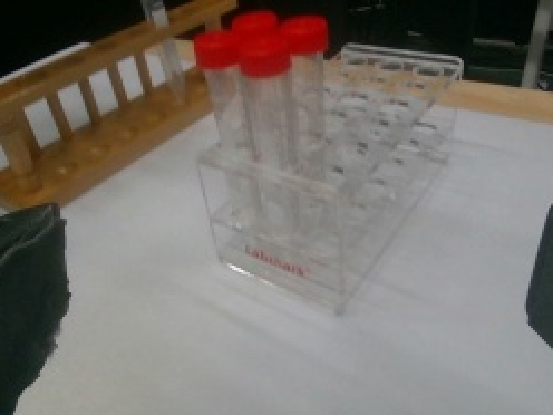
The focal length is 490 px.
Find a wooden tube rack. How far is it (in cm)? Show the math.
Location: (52, 172)
Edge pixels: (88, 47), (136, 158)
Span in the image = sqrt((136 - 88)^2 + (158 - 47)^2) = 121 px
Actual span: about 8.8 cm
Distance from the camera = focal length * actual span / span in the image = 490 * 8.8 / 121 = 35.6 cm
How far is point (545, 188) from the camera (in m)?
0.30
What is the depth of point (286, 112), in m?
0.21
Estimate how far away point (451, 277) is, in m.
0.25
